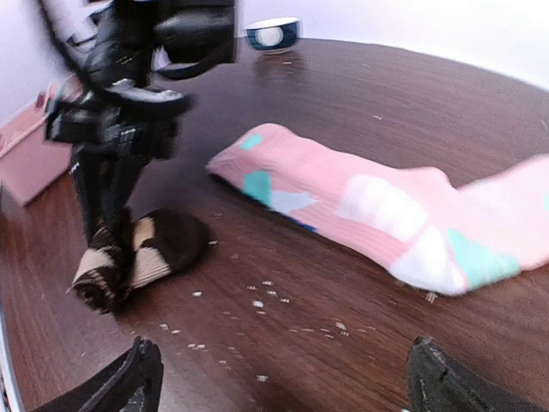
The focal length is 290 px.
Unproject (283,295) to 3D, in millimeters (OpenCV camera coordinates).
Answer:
(3, 54, 165)

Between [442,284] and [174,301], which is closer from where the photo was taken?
[442,284]

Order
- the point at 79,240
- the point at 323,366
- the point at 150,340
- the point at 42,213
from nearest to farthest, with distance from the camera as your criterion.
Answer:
1. the point at 323,366
2. the point at 150,340
3. the point at 79,240
4. the point at 42,213

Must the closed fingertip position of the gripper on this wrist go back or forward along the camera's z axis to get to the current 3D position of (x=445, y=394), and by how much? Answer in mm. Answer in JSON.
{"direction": "back", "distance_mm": 29}

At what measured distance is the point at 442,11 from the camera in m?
0.388

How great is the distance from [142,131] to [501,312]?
0.692ft

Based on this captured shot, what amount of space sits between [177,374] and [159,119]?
13.4 centimetres

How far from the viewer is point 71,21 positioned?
1.512ft

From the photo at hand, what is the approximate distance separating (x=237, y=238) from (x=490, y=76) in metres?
0.460

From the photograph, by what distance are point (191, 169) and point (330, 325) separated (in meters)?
0.197

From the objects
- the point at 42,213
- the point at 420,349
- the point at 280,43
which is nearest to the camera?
the point at 420,349

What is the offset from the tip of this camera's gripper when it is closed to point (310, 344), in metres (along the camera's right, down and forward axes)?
(0.015, 0.019, 0.049)

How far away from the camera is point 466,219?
159 mm

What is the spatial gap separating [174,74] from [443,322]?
10.04 inches

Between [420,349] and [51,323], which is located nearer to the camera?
[420,349]

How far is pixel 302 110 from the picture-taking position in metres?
0.326

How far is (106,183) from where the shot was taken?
17.6 cm

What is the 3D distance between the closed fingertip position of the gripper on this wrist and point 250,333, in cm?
6.4

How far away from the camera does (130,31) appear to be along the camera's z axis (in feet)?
0.577

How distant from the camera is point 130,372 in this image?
0.231 feet

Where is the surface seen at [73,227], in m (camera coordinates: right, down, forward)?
(-0.209, 0.023, 0.245)

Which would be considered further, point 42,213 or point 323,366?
point 42,213

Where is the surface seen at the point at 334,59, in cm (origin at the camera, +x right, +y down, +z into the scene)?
(9.5, -24.8, 45.3)

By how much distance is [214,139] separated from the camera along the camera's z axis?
30.9 centimetres

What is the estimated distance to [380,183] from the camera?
0.189m

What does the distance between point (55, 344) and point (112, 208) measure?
11.5 cm

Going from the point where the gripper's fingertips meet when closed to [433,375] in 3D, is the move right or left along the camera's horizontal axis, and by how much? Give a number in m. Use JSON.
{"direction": "right", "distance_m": 0.046}
